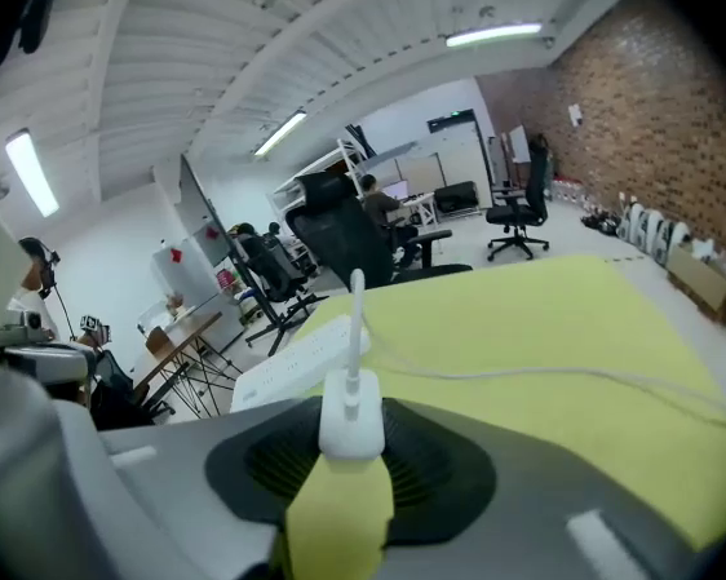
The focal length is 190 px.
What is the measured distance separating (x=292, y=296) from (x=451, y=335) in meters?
2.040

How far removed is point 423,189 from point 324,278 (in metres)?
2.902

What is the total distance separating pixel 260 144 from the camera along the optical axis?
10.008 ft

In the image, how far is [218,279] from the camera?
2264 millimetres

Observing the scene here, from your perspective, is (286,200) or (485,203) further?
(286,200)

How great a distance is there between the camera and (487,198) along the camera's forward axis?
338.0 cm

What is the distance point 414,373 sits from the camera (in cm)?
20.4

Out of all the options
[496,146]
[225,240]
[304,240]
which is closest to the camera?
[304,240]

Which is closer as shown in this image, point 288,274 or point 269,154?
point 288,274

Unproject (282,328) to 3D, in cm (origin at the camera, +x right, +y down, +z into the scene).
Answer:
(-81.9, 38.9, 185.4)

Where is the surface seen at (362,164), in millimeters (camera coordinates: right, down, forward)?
(3, -2297, 3251)

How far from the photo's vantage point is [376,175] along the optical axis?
4.191m

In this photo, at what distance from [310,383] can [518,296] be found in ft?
1.037

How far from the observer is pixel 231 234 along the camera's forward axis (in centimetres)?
151.6

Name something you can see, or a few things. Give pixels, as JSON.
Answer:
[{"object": "small white charger", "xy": [352, 426]}]

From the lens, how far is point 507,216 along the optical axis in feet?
4.742

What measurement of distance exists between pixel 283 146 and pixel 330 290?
11.058 ft

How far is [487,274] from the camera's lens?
32.1 centimetres
